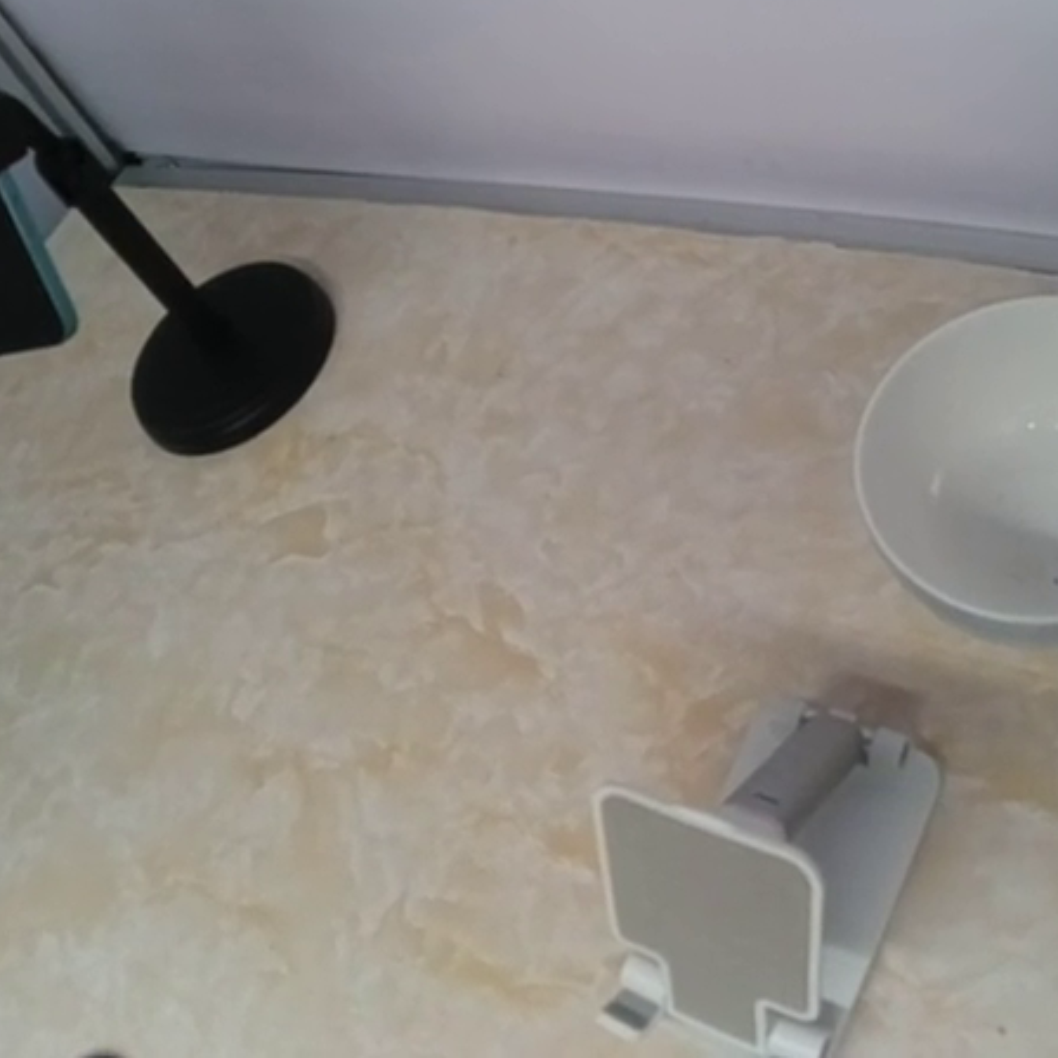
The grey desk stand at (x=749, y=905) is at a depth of 295 mm.
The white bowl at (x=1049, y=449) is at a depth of 403 mm.
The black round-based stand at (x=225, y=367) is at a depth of 562 mm.
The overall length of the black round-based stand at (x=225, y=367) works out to 111 mm.
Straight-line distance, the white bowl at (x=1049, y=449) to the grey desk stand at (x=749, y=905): 194 mm.
